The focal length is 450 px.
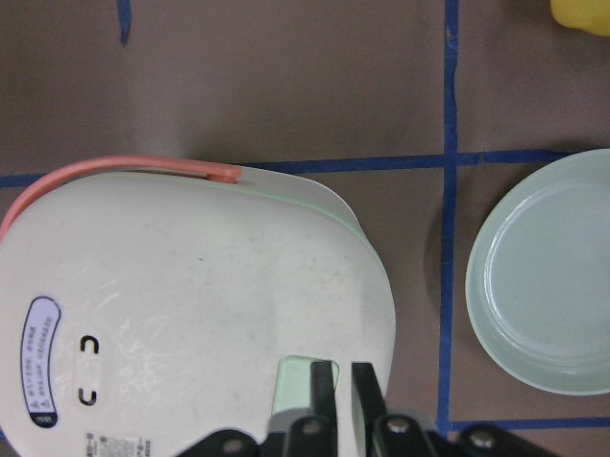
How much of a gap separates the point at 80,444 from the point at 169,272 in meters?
0.09

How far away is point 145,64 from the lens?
34.4 cm

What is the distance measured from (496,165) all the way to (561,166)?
45mm

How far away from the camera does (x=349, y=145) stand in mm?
351

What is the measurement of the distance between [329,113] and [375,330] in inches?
8.01

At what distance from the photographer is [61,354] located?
0.629 ft

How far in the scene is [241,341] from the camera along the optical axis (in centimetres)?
18.8

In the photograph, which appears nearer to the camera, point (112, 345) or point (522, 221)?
point (112, 345)

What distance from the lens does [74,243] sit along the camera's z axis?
185mm

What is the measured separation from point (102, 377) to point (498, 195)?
1.000ft

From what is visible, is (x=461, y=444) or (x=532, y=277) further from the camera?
(x=532, y=277)

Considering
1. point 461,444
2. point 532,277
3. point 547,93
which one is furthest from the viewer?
point 532,277

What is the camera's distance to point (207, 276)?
0.604 ft

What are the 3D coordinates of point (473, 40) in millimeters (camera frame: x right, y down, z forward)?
(125, -139, 330)

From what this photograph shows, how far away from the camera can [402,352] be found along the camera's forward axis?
38.8 cm

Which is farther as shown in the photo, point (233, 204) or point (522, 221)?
point (522, 221)

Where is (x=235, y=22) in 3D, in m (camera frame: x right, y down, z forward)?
(-0.052, -0.154, 0.335)

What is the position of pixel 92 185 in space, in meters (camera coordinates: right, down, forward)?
(-0.092, -0.019, 0.194)

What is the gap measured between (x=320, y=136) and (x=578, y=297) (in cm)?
24.8

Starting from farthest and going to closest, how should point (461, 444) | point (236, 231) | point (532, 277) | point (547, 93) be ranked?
point (532, 277) > point (547, 93) > point (236, 231) > point (461, 444)

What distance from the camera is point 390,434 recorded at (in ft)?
0.36

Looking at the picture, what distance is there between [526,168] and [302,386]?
0.26 meters

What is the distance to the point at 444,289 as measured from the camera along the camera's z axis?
0.37 metres
